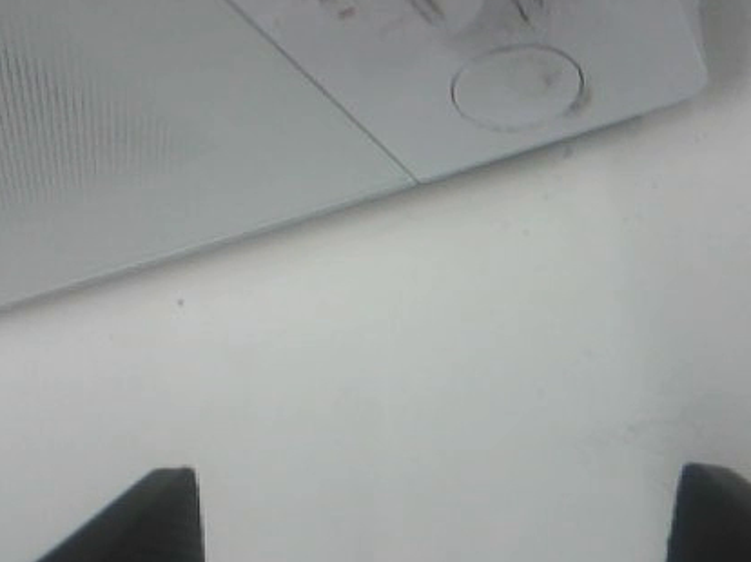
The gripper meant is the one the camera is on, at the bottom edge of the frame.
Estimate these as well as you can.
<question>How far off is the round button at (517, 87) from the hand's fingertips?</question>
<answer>0.156 metres</answer>
